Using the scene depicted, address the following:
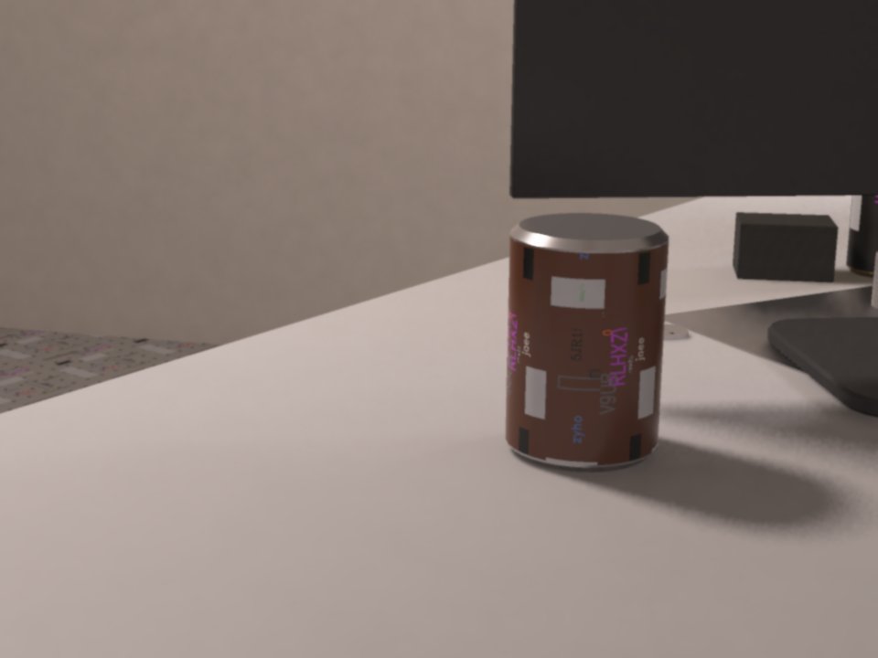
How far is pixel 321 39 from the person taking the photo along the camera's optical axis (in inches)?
142.00

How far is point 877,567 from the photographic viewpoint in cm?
54.4

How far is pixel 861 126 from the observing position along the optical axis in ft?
2.46

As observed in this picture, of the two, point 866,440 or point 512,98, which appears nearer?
point 866,440

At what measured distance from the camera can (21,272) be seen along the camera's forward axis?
13.096 feet

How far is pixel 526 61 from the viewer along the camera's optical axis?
0.72 m

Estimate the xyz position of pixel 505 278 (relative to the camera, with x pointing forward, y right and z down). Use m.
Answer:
(1.018, 0.049, -0.037)

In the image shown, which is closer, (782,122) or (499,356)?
(782,122)

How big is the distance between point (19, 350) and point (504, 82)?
1529mm

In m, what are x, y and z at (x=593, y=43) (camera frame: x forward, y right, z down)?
(0.724, 0.081, -0.150)

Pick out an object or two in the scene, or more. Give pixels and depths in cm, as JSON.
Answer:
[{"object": "box", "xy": [785, 247], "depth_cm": 101.0}]

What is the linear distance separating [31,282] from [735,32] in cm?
352.6

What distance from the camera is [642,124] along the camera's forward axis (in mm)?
738

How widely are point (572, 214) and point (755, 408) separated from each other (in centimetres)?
15.5

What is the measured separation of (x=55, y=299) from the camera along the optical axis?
3.99m

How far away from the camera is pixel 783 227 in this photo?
100.6cm

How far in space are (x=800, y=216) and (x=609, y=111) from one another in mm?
356

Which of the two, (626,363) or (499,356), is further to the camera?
(499,356)
